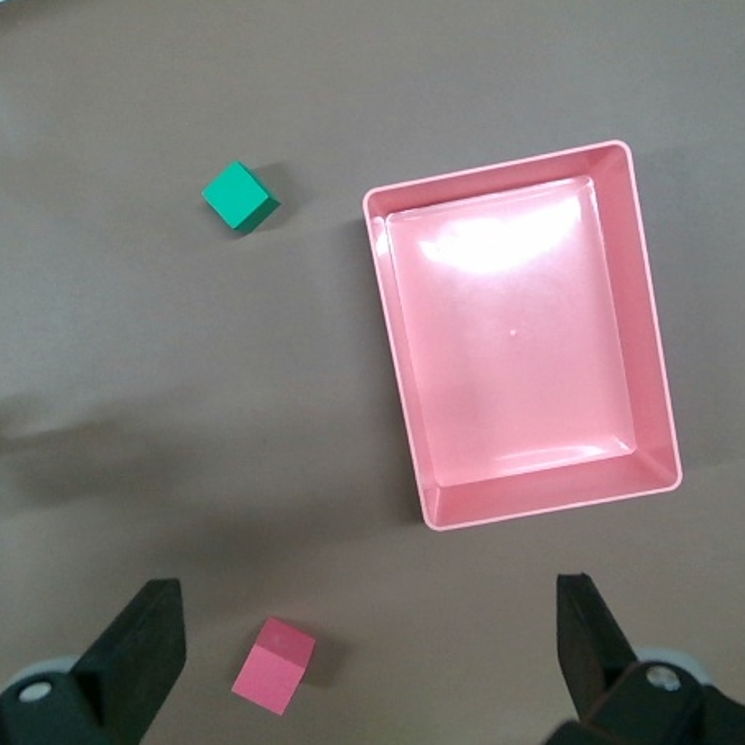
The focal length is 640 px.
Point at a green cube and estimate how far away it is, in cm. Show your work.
Pixel: (237, 197)
Endpoints: (219, 176), (261, 222)
Span in the image = √((261 − 219)² + (222 − 176)²) = 62 px
True span ≈ 6.0 cm
Distance from the camera = focal length × true span / span in the image = 640 × 6.0 / 62 = 61.9 cm
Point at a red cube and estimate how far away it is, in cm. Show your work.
Pixel: (273, 667)
Endpoints: (250, 653), (300, 678)
Span in the image = √((300 − 250)² + (678 − 653)²) = 56 px
True span ≈ 5.8 cm
Distance from the camera = focal length × true span / span in the image = 640 × 5.8 / 56 = 66.3 cm
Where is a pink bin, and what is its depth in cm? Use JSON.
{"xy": [519, 330], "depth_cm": 66.9}
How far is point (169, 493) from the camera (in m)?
0.705
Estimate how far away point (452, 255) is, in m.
0.664
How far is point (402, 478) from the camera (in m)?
0.692
